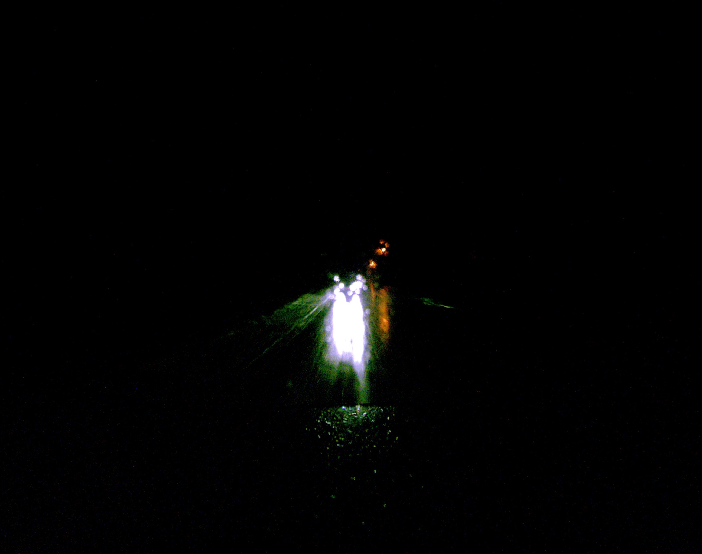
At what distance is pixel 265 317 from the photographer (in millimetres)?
9530

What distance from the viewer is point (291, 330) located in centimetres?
777

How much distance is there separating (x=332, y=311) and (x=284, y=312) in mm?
2403

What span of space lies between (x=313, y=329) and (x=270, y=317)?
260 centimetres

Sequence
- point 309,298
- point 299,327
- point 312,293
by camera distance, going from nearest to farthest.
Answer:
point 299,327 < point 309,298 < point 312,293

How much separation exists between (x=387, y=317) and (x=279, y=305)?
6.87m

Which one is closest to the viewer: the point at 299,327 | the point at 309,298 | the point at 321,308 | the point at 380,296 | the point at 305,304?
the point at 299,327

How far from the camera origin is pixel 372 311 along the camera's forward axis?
1219cm

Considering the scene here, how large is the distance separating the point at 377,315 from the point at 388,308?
93.4 inches

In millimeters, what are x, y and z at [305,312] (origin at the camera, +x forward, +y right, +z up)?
(11408, -2182, -1528)

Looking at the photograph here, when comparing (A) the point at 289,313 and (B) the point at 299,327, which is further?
(A) the point at 289,313

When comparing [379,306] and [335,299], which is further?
[335,299]

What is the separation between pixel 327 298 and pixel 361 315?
27.7ft

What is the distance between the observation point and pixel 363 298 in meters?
19.4

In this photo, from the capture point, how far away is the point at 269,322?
9.17 m

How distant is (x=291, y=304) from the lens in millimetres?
13821

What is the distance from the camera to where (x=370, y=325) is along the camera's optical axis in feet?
28.5

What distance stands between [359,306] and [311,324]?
5440 mm

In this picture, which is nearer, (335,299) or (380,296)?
(335,299)

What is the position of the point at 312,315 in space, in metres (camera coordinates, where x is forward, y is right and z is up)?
(10.97, -1.78, -1.60)

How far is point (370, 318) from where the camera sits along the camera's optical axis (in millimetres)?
10244

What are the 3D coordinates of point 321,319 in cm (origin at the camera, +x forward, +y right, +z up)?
(1009, -129, -164)

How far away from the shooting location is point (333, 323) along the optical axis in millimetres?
9262
